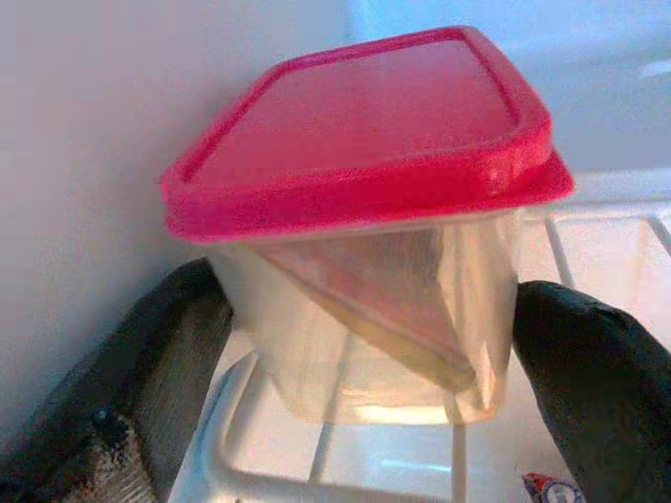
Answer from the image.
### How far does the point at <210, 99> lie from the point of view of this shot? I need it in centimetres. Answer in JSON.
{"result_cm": 10.8}

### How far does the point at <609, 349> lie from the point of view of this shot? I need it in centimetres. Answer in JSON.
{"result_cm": 6.7}

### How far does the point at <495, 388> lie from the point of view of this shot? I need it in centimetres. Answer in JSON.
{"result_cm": 9.2}

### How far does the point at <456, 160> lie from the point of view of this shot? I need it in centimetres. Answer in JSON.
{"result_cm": 5.6}

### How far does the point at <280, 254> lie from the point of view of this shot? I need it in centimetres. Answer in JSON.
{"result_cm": 7.2}

